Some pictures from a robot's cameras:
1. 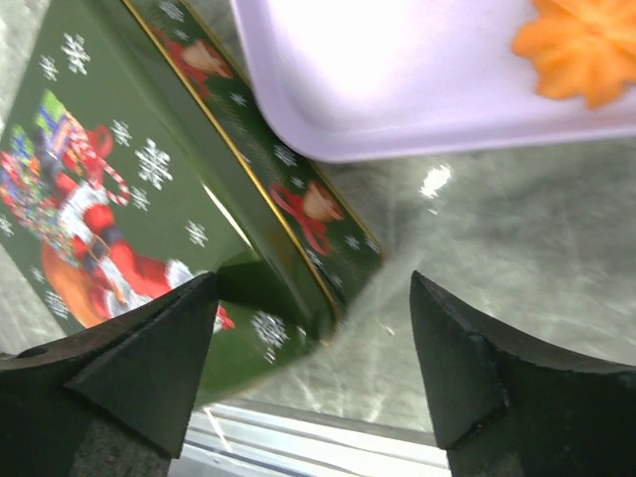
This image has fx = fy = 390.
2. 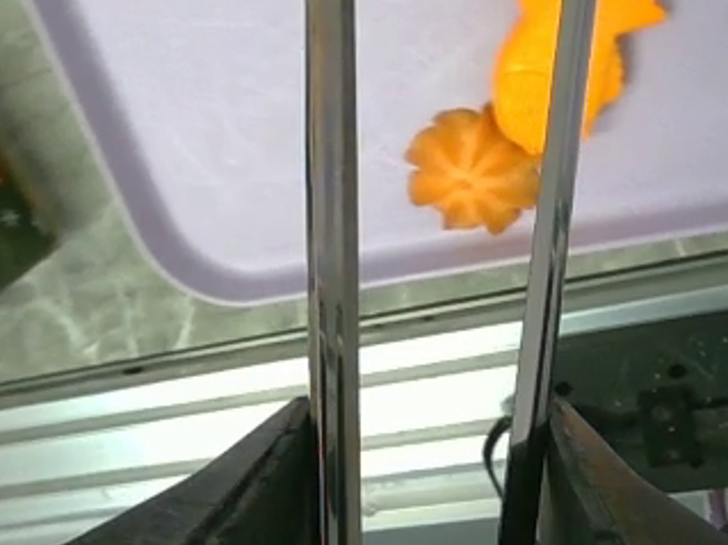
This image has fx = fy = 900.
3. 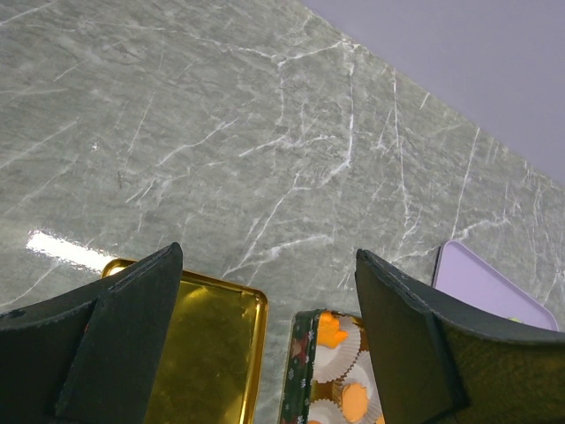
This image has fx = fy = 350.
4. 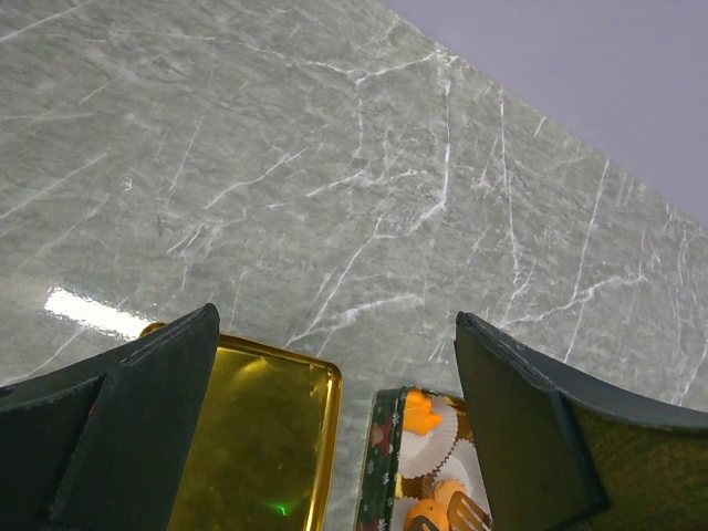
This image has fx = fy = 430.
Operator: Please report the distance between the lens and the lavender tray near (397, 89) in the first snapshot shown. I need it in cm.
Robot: 15.1 cm
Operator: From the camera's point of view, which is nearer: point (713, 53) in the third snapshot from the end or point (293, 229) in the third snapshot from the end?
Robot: point (713, 53) in the third snapshot from the end
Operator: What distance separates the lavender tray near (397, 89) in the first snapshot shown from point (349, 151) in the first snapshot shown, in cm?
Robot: 3.1 cm
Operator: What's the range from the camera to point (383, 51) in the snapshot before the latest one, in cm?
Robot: 64.5 cm
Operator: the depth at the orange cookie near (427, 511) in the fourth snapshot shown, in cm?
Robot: 37.6 cm
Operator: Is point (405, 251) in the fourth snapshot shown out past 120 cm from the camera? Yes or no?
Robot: no
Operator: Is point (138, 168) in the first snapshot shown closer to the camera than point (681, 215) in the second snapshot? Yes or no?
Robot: yes
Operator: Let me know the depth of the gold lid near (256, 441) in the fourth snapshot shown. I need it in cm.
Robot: 35.6 cm
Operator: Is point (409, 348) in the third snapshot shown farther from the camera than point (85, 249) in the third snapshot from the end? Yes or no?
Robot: no
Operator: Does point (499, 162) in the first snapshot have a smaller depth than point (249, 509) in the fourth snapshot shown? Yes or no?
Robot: yes
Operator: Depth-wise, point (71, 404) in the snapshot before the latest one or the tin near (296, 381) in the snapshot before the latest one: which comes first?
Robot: point (71, 404) in the snapshot before the latest one
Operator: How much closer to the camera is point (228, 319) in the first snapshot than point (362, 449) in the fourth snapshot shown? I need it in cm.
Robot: 24.0 cm
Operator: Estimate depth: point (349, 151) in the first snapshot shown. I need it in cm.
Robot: 16.5 cm
